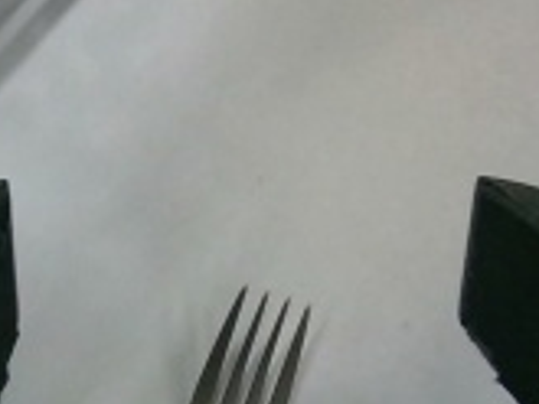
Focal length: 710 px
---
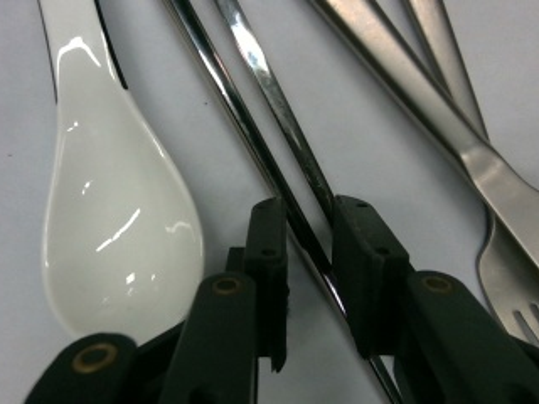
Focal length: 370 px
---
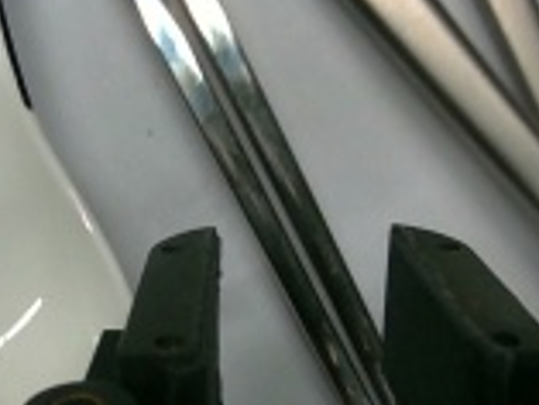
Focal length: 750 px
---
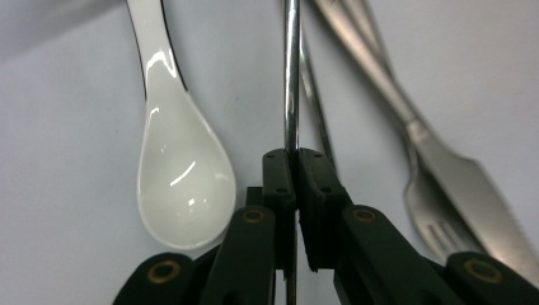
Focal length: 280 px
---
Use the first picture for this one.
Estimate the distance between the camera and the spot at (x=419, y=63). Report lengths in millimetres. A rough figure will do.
228
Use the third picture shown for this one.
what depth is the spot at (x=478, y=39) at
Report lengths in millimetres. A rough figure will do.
145
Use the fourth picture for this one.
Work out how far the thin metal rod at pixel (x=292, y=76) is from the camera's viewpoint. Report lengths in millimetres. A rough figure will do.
110
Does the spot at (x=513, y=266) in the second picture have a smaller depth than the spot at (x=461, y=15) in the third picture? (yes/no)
Yes.
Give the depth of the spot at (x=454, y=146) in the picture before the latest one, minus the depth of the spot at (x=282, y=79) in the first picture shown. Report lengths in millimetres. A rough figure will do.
-75
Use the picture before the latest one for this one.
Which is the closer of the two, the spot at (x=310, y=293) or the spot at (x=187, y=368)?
spot at (x=187, y=368)
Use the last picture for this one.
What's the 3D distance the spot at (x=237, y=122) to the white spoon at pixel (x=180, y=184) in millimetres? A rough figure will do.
41
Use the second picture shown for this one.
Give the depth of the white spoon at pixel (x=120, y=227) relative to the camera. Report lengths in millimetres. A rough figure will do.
105
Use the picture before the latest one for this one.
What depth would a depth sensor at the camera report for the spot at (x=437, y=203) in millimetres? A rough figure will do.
142
